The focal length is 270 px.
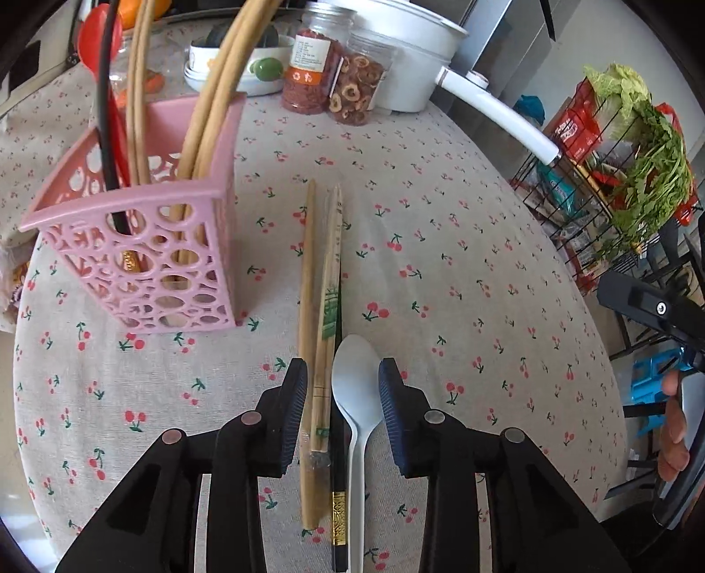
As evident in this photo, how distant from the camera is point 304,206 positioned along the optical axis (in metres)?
0.198

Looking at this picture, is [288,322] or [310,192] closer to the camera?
[288,322]

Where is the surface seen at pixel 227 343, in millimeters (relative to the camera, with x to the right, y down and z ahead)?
(-64, 25, 136)

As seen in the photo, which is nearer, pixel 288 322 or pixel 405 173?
pixel 288 322

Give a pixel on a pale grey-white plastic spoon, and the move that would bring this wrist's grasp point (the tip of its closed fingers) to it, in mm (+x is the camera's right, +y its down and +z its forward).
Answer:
(356, 396), offset (6, 14, -3)

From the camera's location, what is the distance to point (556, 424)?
0.529ft

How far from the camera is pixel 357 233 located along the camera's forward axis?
199 millimetres

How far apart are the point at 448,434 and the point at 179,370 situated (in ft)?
0.424

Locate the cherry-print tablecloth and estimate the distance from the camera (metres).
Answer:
[440,264], 0.208 metres

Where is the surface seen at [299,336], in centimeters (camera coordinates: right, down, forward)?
(-2.5, 2.2, 14.6)

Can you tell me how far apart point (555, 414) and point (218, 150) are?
0.928ft

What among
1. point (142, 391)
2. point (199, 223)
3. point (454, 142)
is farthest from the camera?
point (454, 142)

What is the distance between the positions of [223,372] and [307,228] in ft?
0.360

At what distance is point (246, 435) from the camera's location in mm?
69

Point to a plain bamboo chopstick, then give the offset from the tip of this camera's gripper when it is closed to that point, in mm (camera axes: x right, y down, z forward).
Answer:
(307, 308), offset (-21, -28, 24)

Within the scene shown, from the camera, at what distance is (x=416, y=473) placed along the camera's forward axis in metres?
0.065

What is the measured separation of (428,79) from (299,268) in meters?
0.339

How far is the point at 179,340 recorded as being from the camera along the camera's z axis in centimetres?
12.8

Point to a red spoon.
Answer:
(99, 35)

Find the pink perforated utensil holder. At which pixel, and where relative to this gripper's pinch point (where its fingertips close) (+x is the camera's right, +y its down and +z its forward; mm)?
(146, 264), offset (-72, -47, -51)

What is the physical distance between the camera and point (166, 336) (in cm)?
12.7

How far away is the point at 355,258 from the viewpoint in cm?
18.7

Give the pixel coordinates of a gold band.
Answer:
(338, 506)
